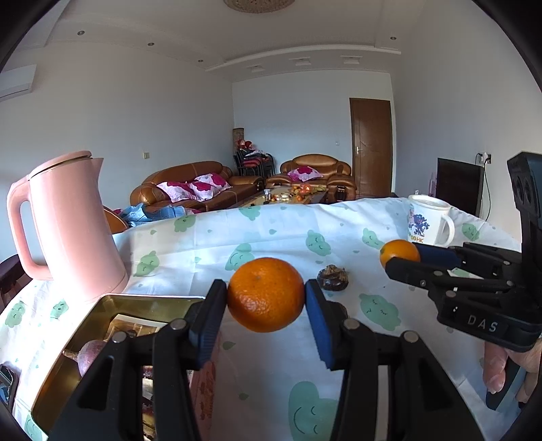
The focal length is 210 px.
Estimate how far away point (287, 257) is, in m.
0.341
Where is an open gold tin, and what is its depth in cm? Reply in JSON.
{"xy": [102, 302], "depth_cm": 18.2}
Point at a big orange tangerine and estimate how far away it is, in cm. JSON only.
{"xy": [266, 294], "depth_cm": 10.5}
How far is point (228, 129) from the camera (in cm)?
415.2
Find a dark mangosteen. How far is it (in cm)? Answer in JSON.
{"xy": [333, 277], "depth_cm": 25.4}
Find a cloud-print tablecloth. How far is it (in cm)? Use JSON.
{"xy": [271, 224], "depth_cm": 40.0}
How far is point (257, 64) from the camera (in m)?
3.074
